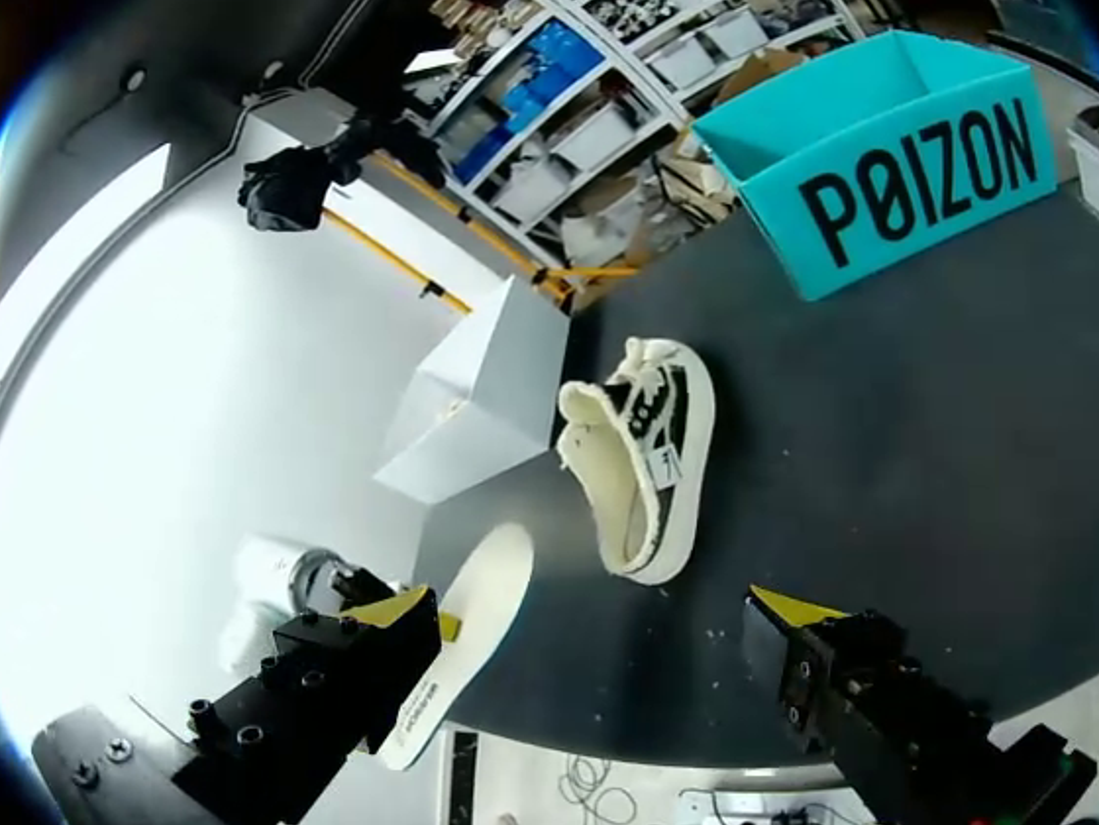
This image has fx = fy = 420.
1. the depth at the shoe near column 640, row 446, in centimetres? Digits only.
33.9
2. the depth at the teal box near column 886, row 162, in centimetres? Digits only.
22.4
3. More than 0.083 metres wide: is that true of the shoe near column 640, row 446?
yes
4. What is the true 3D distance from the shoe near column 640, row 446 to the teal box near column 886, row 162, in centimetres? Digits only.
34.7
